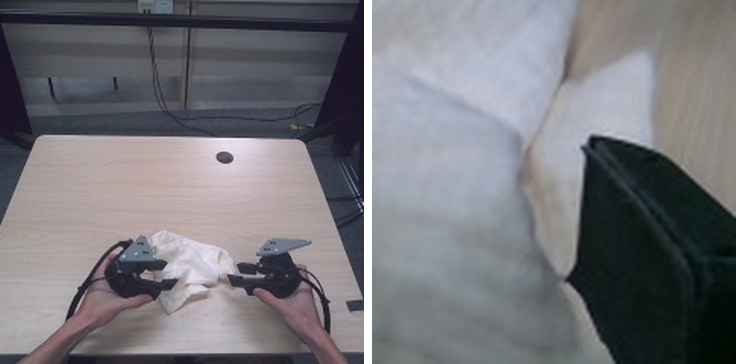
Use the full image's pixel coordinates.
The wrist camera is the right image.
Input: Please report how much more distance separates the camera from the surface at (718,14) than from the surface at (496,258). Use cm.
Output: 10.0
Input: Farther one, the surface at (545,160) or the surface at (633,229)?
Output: surface at (545,160)
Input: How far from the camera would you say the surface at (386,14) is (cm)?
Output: 16.5
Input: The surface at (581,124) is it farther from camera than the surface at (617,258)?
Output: Yes
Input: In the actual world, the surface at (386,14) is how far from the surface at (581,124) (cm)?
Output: 5.5
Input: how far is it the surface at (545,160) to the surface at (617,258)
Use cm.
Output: 7.9
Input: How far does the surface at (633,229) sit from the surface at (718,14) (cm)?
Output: 14.6
